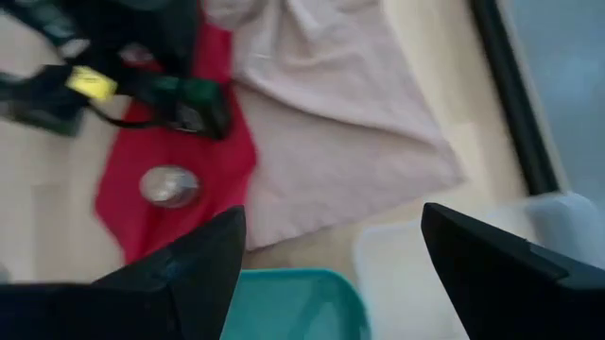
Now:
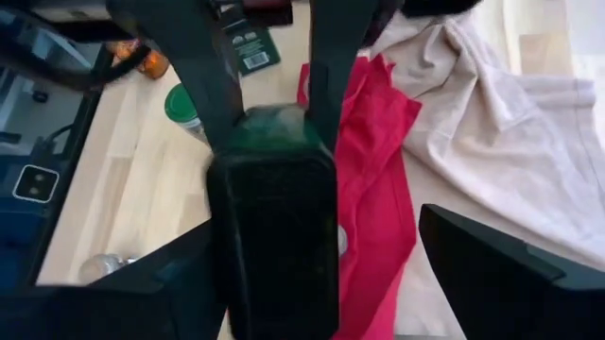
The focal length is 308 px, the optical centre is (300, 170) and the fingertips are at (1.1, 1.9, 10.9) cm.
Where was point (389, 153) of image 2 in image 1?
[215, 84]
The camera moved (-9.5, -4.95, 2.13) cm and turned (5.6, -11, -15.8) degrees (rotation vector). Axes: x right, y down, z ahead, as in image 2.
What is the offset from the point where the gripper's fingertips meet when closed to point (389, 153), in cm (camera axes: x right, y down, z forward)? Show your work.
Same point in image 1: (215, 84)
Lens distortion: small
Corrected for the turn = (215, 84) rotated by (-5.6, 11, 15.8) degrees = (298, 106)
Shift in x = 298 − 389 = -91 px
Pixels from centre = 298 − 300 = -2 px
Depth = (focal length × move right − pixels from centre × move ahead) / shift = (308 × (-9.5) − (-2) × 2.13) / (-91) = (-2926 − (-4.26)) / (-91) = -2921.74 / (-91) = 32.1 cm
Right of the camera = (x − centre x) × depth / focal length = (389 − 300) × 32.1 / 308 = 9.3 cm
Down from the camera = (y − centre y) × depth / focal length = (153 − 170) × 32.1 / 308 = -1.8 cm
From the fingertips = (right, down, depth) − fingertips = (9.3, -1.8, 32.1) − (1.1, 1.9, 10.9) = (8.2, -3.7, 21.2) cm
Would the fingertips close on that exact spot? no
